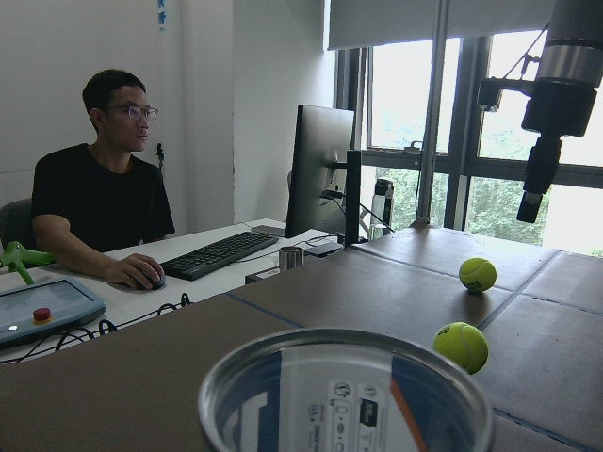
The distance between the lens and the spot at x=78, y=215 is 132.1 centimeters.
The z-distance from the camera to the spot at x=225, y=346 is 62.2 centimeters.
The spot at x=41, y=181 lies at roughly 129.4 centimeters from the camera.
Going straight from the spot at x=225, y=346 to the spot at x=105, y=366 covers 15.6 centimeters.
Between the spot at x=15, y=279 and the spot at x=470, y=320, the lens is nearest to the spot at x=470, y=320.
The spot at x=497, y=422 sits 47.8 centimeters from the camera.
